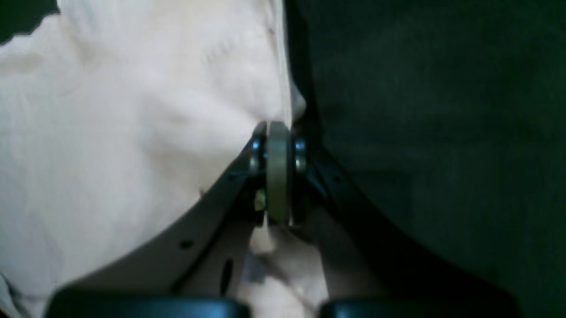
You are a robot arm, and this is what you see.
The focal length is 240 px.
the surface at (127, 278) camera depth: 5 centimetres
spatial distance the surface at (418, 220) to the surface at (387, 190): 3 centimetres
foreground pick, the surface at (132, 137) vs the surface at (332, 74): The surface at (332, 74)
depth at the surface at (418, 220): 15 centimetres
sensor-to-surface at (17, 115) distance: 23 centimetres
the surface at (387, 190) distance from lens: 15 centimetres
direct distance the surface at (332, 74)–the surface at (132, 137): 16 centimetres
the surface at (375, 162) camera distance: 15 centimetres
